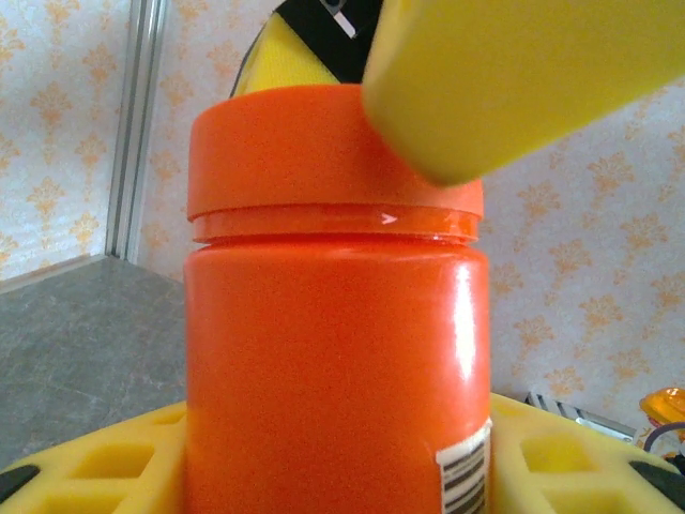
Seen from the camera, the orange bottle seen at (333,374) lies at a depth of 0.05 meters.
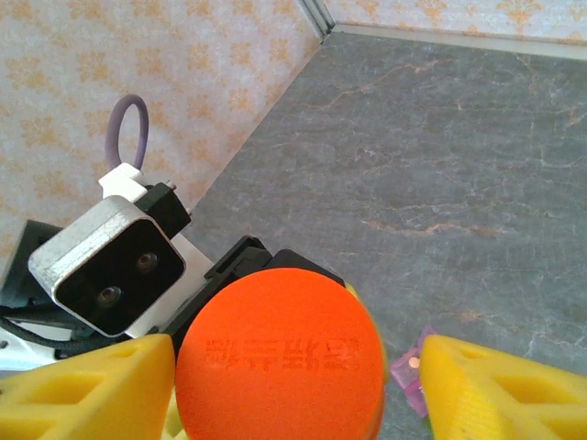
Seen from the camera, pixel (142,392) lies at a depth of 0.08 meters.
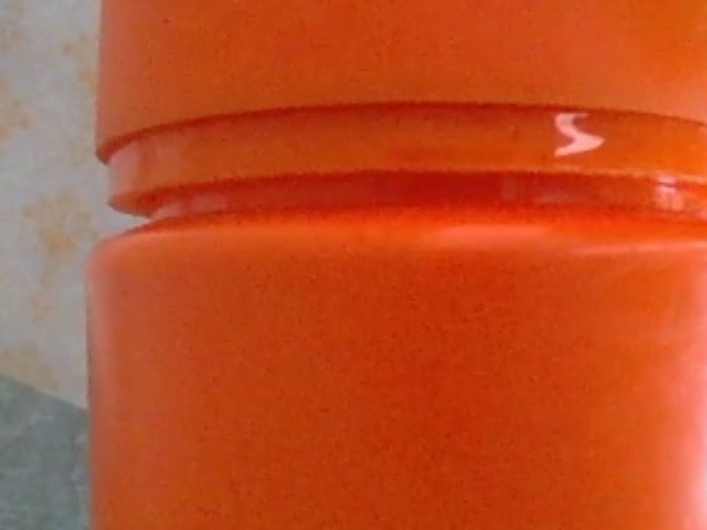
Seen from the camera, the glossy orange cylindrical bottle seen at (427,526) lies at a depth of 0.05 meters.
